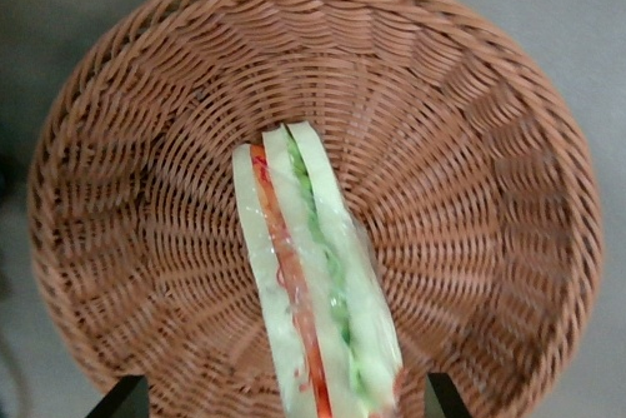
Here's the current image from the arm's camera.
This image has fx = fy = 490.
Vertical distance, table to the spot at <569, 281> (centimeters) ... 5.4
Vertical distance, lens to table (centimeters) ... 27.8
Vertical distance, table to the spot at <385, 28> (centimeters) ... 3.5
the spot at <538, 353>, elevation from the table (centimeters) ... 4.9
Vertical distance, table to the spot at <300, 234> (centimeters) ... 6.9
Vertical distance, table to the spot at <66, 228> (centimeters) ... 5.0
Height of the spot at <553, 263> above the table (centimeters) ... 4.2
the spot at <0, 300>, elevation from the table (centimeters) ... 0.0
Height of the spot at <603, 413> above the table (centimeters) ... 0.0
